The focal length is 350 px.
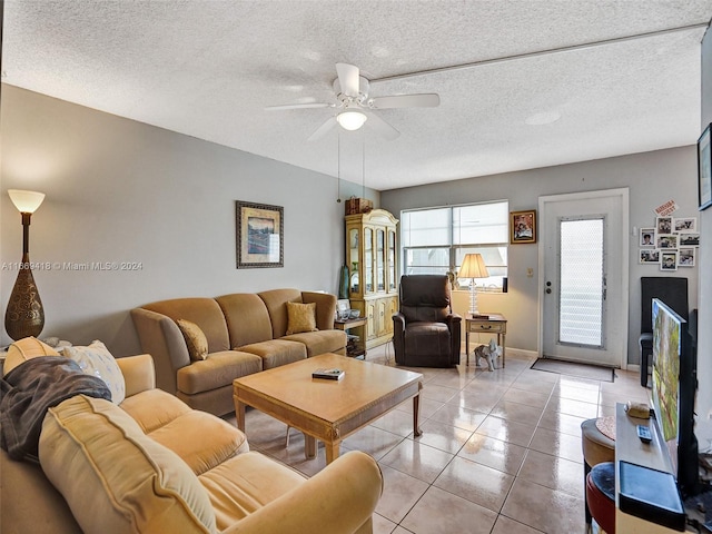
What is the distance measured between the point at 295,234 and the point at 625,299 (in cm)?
410

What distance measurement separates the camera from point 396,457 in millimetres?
2322

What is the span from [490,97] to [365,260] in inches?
115

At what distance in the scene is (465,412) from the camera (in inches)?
117

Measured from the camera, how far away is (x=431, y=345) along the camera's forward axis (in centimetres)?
415

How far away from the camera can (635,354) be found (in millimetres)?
4059

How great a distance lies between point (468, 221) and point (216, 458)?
15.3ft

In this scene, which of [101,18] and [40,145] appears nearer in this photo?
[101,18]

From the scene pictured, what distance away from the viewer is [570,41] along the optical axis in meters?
2.00

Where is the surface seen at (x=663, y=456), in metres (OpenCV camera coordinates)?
(1.16, 0.71, 1.30)

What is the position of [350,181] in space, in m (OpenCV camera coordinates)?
(-0.08, -1.35, 5.49)

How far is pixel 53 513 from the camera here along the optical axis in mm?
834

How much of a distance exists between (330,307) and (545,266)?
9.53ft

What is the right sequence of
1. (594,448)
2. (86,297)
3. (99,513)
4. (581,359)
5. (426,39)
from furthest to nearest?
(581,359) → (86,297) → (426,39) → (594,448) → (99,513)

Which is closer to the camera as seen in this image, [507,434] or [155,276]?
[507,434]

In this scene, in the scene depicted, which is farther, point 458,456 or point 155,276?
point 155,276

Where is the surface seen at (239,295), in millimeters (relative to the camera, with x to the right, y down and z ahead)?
(-1274, 311, 3787)

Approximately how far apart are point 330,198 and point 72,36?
3395 mm

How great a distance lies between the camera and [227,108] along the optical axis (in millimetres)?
2844

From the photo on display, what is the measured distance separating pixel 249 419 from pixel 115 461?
2.30 metres

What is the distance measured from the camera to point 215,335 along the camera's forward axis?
3326 mm

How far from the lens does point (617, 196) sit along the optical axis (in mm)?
4129

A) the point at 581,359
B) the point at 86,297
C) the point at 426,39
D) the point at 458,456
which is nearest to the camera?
the point at 426,39
